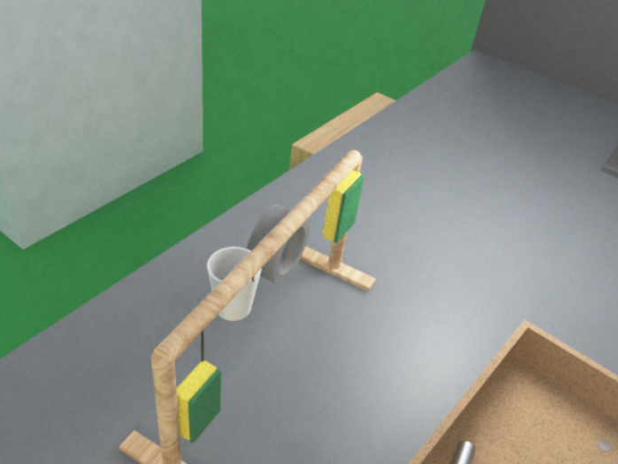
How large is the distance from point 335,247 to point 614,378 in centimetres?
48.3

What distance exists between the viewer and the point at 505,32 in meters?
1.875

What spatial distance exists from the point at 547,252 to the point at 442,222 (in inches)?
8.51

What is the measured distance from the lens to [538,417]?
94.4cm

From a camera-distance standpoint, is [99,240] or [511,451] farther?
[99,240]

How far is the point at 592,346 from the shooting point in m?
1.069

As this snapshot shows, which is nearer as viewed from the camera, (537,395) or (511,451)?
(511,451)

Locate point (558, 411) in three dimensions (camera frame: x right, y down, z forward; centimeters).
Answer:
(38.8, 27.9, 95.5)

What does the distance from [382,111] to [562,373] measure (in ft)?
2.797

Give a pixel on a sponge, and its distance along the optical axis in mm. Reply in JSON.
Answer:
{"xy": [198, 400], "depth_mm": 721}

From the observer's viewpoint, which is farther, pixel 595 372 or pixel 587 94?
pixel 587 94

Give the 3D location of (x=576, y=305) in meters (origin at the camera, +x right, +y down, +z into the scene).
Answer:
(0.495, 0.136, 1.141)

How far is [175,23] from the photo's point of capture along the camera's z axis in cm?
211.6

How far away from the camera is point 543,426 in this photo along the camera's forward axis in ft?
3.055

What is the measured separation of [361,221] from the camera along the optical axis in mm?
1257

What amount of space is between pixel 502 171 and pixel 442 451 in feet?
2.553

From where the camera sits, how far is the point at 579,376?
3.160ft

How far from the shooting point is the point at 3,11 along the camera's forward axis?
1600 mm
